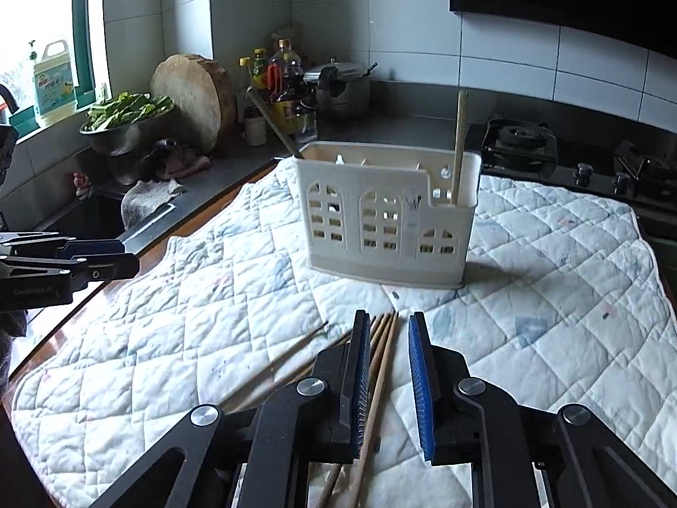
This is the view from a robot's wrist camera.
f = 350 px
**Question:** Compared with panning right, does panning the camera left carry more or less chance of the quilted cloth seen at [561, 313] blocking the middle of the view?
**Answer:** Less.

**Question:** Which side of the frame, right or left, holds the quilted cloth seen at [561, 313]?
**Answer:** Right.

